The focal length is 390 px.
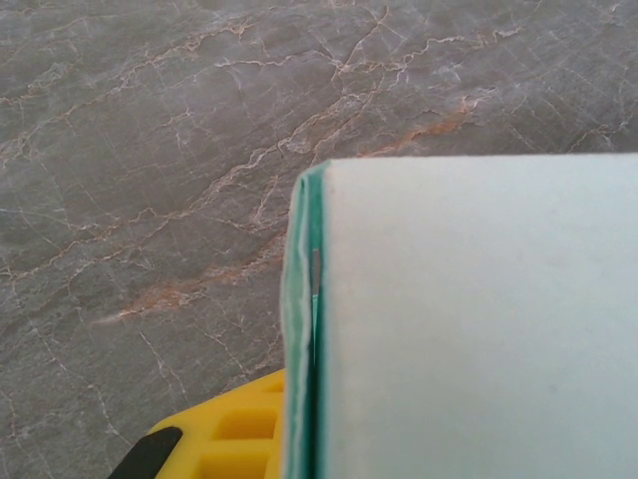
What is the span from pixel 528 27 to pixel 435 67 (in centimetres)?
5.8

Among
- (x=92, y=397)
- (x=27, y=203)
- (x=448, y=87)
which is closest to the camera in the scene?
(x=92, y=397)

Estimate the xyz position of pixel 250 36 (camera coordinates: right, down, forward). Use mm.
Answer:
(-30, -97, 186)

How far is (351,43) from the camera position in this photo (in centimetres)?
18.7

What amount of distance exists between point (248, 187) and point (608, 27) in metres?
0.20

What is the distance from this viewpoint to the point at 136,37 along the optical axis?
0.18 metres

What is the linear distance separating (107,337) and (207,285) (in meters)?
0.04

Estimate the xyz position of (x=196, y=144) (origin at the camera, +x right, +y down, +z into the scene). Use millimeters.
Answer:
(-50, -41, 166)

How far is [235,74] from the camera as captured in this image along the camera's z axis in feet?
0.59

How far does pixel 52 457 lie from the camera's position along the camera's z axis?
4.96 inches

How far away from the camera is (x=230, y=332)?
0.14m

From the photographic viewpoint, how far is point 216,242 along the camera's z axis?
15.2 cm

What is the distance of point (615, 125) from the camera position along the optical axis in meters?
0.18

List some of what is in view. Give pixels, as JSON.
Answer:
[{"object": "card", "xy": [478, 319]}]

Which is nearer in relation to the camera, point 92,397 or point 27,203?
point 92,397

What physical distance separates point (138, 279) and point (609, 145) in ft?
0.68

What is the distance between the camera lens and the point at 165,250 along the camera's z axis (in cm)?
15.0

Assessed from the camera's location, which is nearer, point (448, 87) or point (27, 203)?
point (27, 203)
